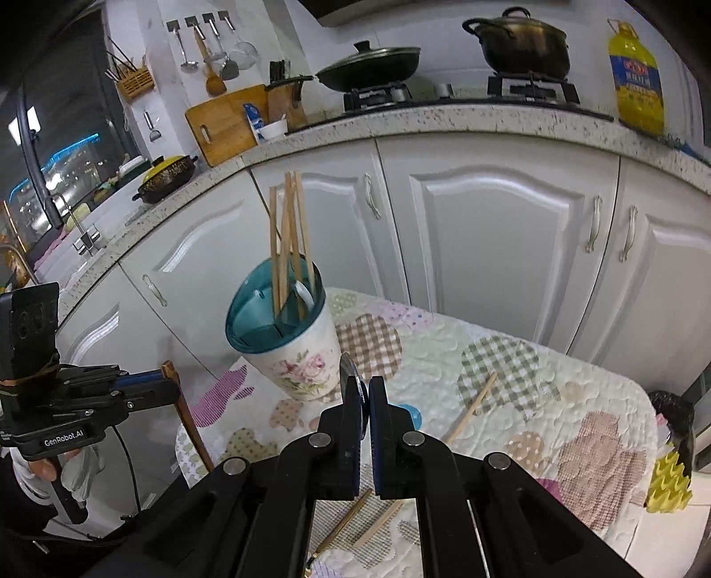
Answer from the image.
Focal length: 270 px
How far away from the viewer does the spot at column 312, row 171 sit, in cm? That's 58.8 cm.
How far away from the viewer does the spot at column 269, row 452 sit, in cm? That's 28.2 cm.
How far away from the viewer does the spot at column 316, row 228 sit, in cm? That's 74.2 cm.
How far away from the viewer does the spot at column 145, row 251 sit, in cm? That's 52.1 cm.
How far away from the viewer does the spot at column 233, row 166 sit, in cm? That's 63.3 cm.
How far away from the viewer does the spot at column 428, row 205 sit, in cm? That's 49.6 cm.
